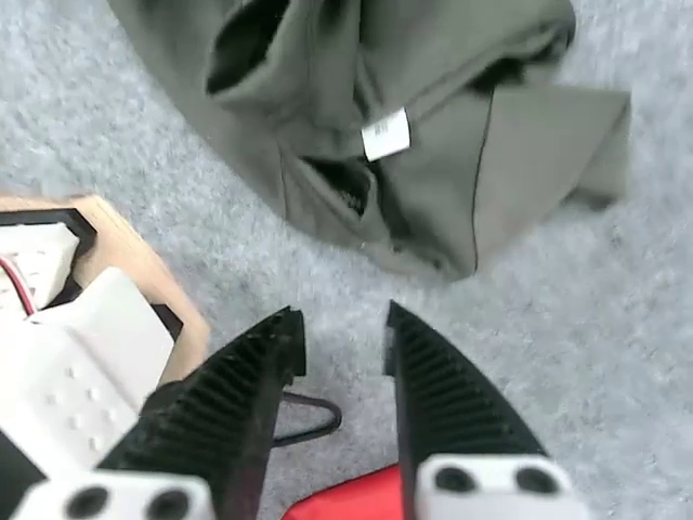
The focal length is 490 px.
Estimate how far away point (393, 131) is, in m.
0.187
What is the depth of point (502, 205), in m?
0.203
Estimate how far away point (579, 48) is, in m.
0.177
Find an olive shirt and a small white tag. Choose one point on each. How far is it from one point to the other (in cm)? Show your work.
Olive shirt: pixel (531, 140), depth ≈ 19.1 cm
Small white tag: pixel (384, 133), depth ≈ 18.8 cm
Offset in the image plane ≈ 5.7 cm
Depth offset = 19.1 - 18.8 = 0.3 cm
Total distance = √(offset in the image plane² + depth offset²) = √(5.7² + 0.3²) = 5.7 cm
